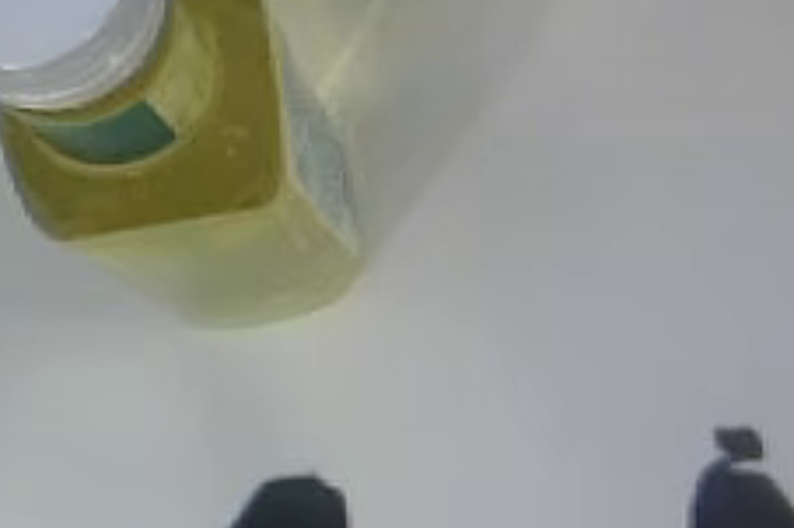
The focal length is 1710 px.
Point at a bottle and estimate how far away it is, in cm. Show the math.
Pixel: (173, 148)
Edge pixels: (9, 170), (271, 29)
Apparent size = sqrt((271 - 9)^2 + (170 - 29)^2) = 298 px
True size: about 6.2 cm
Depth = focal length * true size / apparent size = 1710 * 6.2 / 298 = 35.6 cm
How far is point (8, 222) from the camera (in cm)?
50.3
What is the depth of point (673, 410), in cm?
47.0
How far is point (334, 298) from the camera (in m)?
0.485
